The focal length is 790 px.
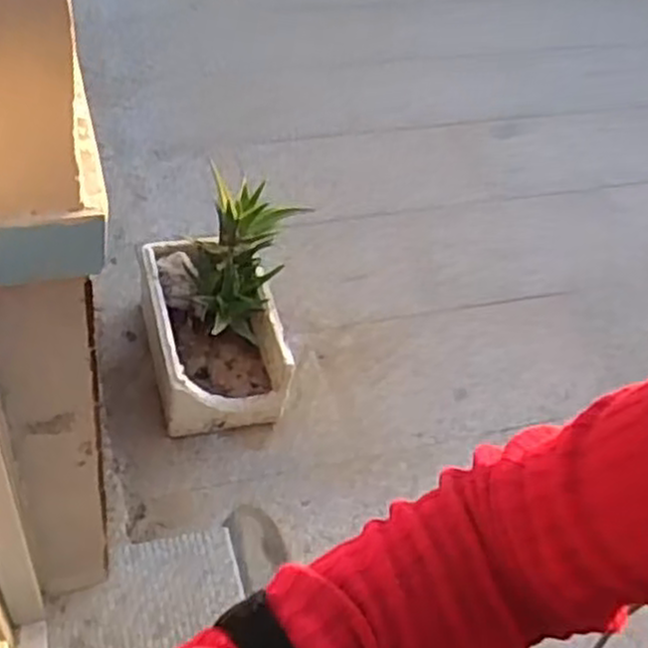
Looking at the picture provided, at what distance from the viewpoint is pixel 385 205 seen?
197.5cm

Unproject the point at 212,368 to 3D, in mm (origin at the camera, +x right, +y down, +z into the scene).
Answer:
(-214, 84, 1490)

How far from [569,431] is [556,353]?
1.468m

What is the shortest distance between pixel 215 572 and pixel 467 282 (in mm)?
936

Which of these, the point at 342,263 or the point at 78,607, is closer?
the point at 78,607

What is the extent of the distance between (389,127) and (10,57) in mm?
1849

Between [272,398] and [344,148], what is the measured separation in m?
0.916

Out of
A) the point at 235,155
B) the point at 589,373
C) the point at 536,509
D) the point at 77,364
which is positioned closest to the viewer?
the point at 536,509

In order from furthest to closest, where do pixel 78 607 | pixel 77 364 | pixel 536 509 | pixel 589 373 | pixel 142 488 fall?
pixel 589 373 → pixel 142 488 → pixel 78 607 → pixel 77 364 → pixel 536 509

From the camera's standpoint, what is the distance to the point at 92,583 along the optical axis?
1180 mm

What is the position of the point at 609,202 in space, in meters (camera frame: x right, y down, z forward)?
(0.733, -0.320, 2.151)

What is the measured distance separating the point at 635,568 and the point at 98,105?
205.2 cm

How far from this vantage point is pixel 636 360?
178.2cm

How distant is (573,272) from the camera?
1.943 meters

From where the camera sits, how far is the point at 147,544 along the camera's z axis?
4.084 feet

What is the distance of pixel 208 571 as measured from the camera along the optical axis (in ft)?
4.067

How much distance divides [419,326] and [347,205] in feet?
1.223

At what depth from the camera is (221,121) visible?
2.098 m

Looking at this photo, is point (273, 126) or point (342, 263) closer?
point (342, 263)

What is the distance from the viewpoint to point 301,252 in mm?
1779

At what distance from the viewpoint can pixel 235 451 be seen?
1.440m

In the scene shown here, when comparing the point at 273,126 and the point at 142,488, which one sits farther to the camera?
the point at 273,126

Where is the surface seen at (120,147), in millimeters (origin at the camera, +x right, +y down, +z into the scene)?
(-537, -466, 2021)
